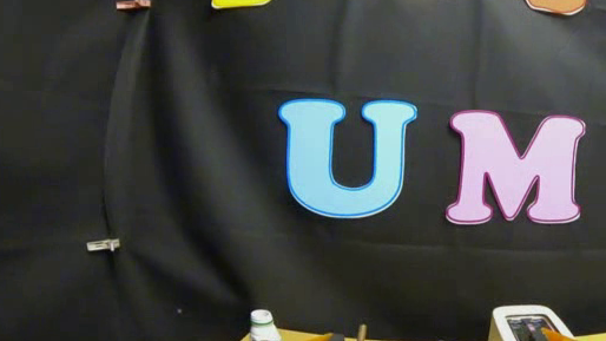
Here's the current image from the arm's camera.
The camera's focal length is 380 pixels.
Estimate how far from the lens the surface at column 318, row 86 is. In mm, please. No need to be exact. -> 923 millimetres
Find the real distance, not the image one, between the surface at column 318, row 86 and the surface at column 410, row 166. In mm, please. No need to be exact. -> 317 millimetres
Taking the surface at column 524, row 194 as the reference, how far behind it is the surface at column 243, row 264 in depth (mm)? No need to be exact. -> 143 millimetres
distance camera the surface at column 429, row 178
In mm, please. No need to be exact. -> 878 millimetres
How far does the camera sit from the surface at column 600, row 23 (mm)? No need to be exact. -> 738 millimetres
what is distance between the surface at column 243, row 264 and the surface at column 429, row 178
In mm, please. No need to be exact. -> 540 millimetres
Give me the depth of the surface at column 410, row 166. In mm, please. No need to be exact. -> 886 millimetres
